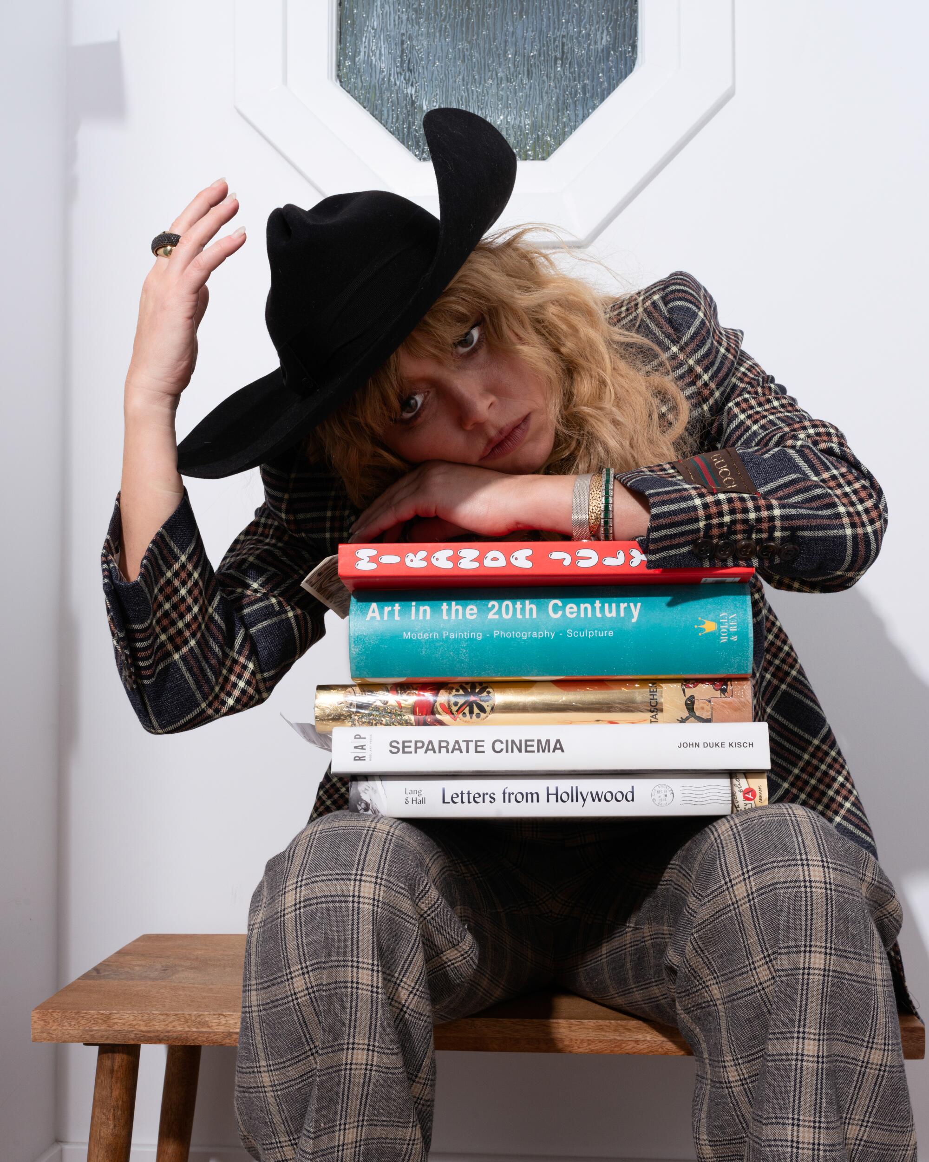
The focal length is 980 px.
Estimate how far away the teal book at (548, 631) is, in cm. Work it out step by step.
Edge pixels: (348, 637), (751, 629)
Physical size ≈ 30.3 cm
Size in the image = √((751 - 348)² + (637 - 629)²) = 403 px
Distance = focal length × physical size / size in the image = 980 × 30.3 / 403 = 73.7 cm
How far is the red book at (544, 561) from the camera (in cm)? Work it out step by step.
Edge pixels: (337, 574), (754, 566)
Physical size ≈ 30.9 cm
Size in the image = √((754 - 337)² + (574 - 566)²) = 417 px
Distance = focal length × physical size / size in the image = 980 × 30.9 / 417 = 72.6 cm
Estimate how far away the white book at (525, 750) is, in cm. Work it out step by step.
Edge pixels: (332, 750), (770, 745)
Physical size ≈ 32.3 cm
Size in the image = √((770 - 332)² + (750 - 745)²) = 438 px
Distance = focal length × physical size / size in the image = 980 × 32.3 / 438 = 72.3 cm
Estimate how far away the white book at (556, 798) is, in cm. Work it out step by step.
Edge pixels: (348, 798), (766, 793)
Physical size ≈ 31.0 cm
Size in the image = √((766 - 348)² + (798 - 793)²) = 418 px
Distance = focal length × physical size / size in the image = 980 × 31.0 / 418 = 72.7 cm
